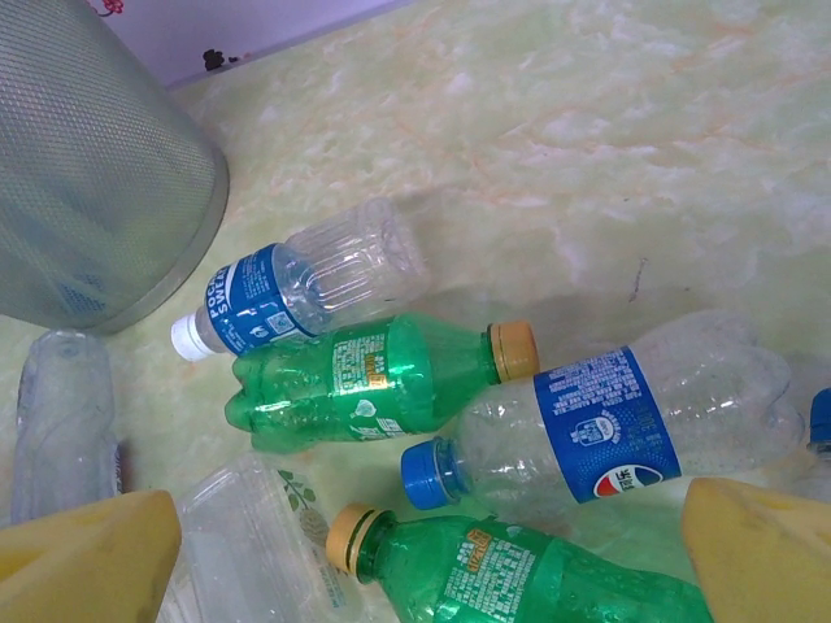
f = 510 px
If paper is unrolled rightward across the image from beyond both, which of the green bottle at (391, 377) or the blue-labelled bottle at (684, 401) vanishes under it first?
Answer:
The green bottle
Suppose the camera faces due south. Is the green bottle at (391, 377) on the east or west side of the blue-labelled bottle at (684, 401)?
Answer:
East
